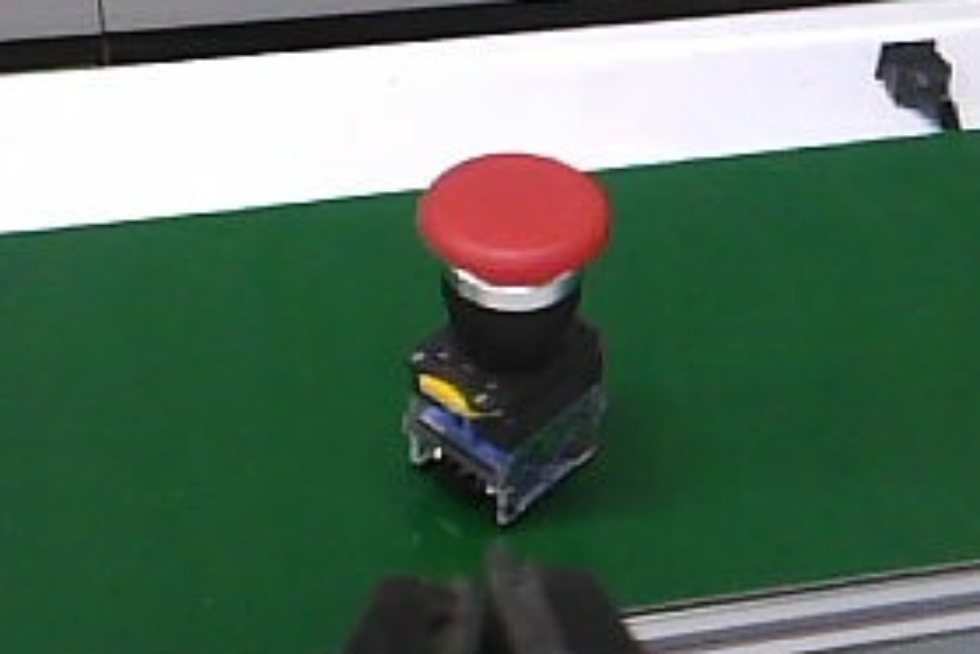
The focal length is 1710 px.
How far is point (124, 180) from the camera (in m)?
0.576
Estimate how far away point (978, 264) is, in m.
0.446
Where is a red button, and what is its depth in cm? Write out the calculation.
Pixel: (519, 222)
Edges: (418, 220), (607, 220)
Size in pixels = 607 - 418 = 189 px
Actual size ≈ 3.7 cm
Distance = focal length · actual size / size in pixels = 1710 · 3.7 / 189 = 33.5 cm
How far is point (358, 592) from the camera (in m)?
0.362
